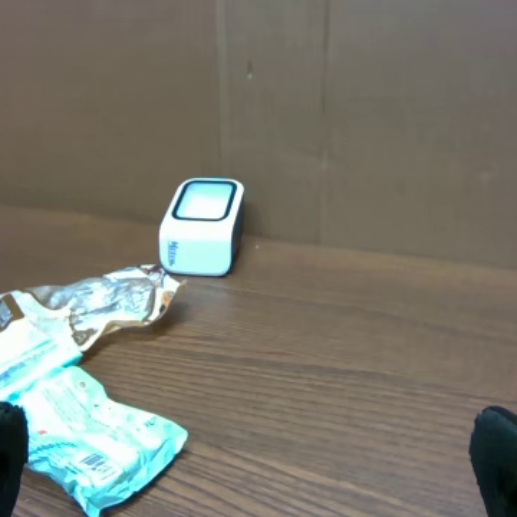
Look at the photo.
Query: What's the move from fingertips to the green packet, per gripper axis in m?
Result: 0.095m to the left, 0.161m down and 0.147m forward in the gripper frame.
